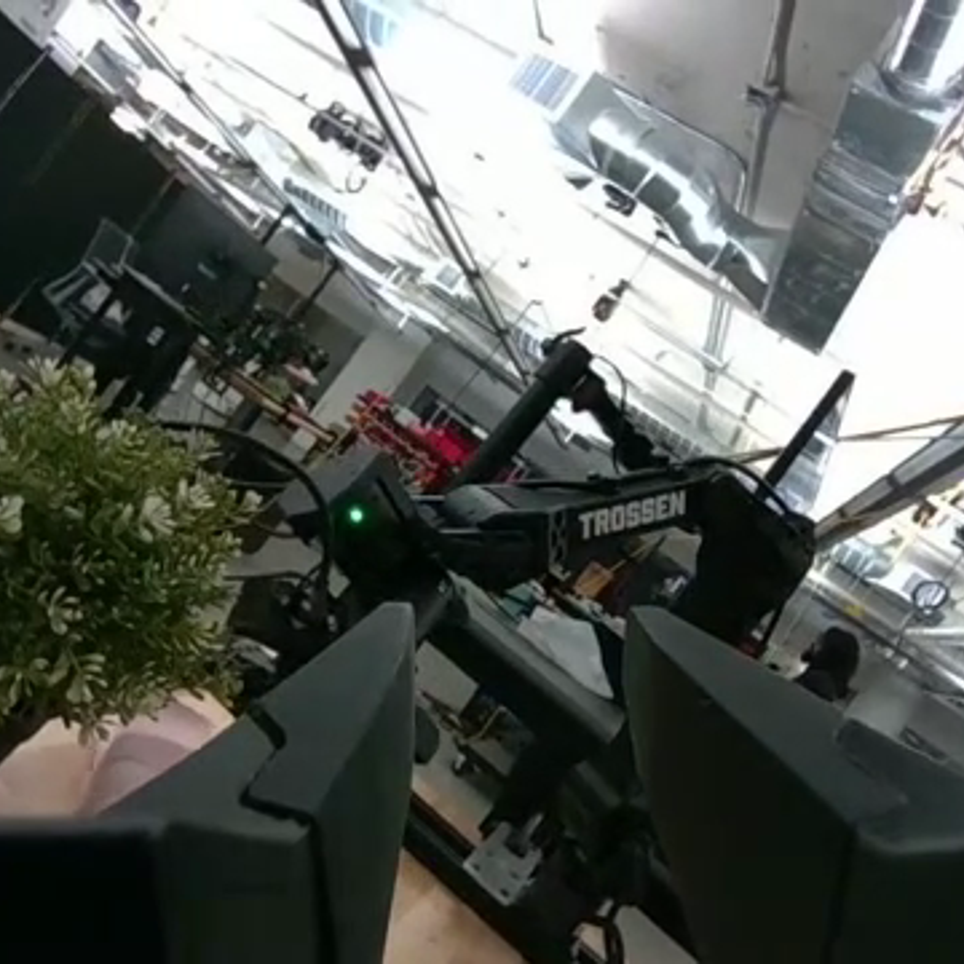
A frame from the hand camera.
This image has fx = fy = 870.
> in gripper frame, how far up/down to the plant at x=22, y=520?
Down: 3.0 inches.
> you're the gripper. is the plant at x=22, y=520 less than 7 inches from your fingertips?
No.
